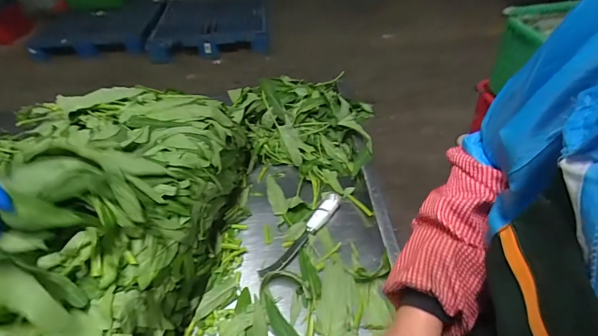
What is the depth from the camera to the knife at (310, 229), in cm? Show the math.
Opposite edges: (337, 194), (262, 277)
True size across the view ≈ 19.1 cm
Size in pixels = √((337 − 262)² + (277 − 194)²) = 112 px
Focal length ≈ 350 px
Distance = focal length × true size ÷ size in pixels = 350 × 19.1 ÷ 112 = 59.7 cm
